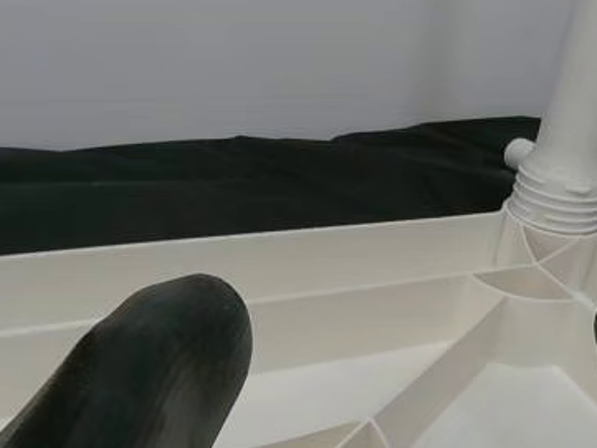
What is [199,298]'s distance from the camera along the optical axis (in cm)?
9.1

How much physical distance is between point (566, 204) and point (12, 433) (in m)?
0.349

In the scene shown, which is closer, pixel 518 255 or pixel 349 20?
pixel 518 255

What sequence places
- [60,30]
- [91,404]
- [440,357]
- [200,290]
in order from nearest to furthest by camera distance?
[91,404] < [200,290] < [440,357] < [60,30]

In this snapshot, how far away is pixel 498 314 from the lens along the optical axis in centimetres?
31.7

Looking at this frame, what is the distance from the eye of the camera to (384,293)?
316 mm

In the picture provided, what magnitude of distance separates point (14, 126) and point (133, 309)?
0.496 meters

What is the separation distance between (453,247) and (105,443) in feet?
1.119

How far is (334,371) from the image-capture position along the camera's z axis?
309 millimetres

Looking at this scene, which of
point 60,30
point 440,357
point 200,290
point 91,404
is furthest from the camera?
point 60,30

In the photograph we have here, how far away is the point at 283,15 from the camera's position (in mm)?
541

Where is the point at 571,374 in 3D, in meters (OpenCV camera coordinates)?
(0.133, 0.073, 0.311)

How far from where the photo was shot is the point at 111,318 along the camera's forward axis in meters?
0.080

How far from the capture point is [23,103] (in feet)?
1.724

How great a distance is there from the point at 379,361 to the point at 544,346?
82 millimetres

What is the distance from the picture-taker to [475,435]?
0.289 meters

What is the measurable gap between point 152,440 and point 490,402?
0.881ft

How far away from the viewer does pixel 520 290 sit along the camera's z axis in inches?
12.92

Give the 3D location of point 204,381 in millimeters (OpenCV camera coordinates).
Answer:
(-11, 19, 83)

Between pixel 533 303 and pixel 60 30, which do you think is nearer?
pixel 533 303

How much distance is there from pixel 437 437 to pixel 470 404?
30mm

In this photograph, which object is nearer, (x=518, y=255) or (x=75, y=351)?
(x=75, y=351)

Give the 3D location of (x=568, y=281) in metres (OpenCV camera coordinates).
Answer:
(0.159, 0.034, 0.381)
